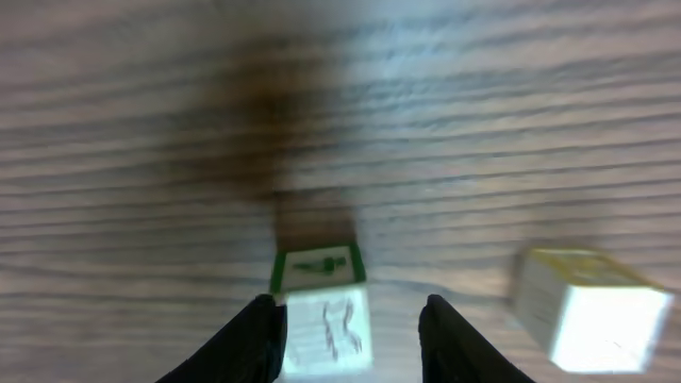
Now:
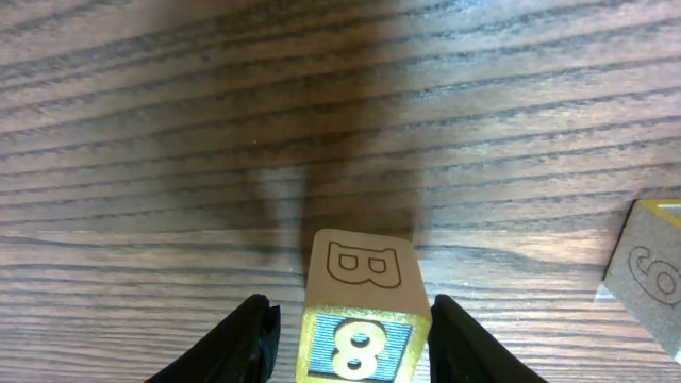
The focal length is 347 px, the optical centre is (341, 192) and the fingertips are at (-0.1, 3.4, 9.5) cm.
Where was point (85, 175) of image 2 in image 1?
[100, 213]
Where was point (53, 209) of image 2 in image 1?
[64, 241]
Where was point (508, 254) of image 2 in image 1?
[439, 288]
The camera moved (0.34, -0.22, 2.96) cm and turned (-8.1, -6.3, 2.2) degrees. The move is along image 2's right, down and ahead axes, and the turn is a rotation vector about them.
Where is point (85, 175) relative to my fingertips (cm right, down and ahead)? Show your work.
Same point in image 1: (100, 213)
Lens distortion: small
Corrected for the turn = (100, 213) rotated by (8.1, 6.3, -2.2) degrees = (153, 172)
Parallax in x = 153 - 85 = 68 px
Pixels from centre = 153 - 341 = -188 px
Depth = (focal length × move right - pixels from centre × move ahead) / parallax = (347 × 0.34 - (-188) × 2.96) / 68 = (117.98 - (-556.48)) / 68 = 674.46 / 68 = 9.9 cm
Right of the camera = (x - centre x) × depth / focal length = (85 - 341) × 9.9 / 347 = -7.3 cm
Down from the camera = (y - centre y) × depth / focal length = (175 - 192) × 9.9 / 347 = -0.5 cm
From the fingertips = (right, down, depth) - fingertips = (-7.3, -0.5, 9.9) - (-0.1, 3.4, 9.5) = (-7.2, -3.9, 0.4) cm
Between the fingers? no
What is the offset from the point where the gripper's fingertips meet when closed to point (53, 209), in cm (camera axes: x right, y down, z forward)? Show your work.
Same point in image 1: (64, 241)
Lens distortion: small
Corrected for the turn = (64, 241) rotated by (8.1, 6.3, -2.2) degrees = (125, 199)
Parallax in x = 125 - 53 = 72 px
Pixels from centre = 125 - 341 = -216 px
Depth = (focal length × move right - pixels from centre × move ahead) / parallax = (347 × 0.34 - (-216) × 2.96) / 72 = (117.98 - (-639.36)) / 72 = 757.34 / 72 = 10.5 cm
Right of the camera = (x - centre x) × depth / focal length = (53 - 341) × 10.5 / 347 = -8.7 cm
Down from the camera = (y - centre y) × depth / focal length = (209 - 192) × 10.5 / 347 = 0.5 cm
From the fingertips = (right, down, depth) - fingertips = (-8.7, 0.5, 10.5) - (-0.1, 3.4, 9.5) = (-8.6, -2.9, 1.0) cm
Between the fingers? no
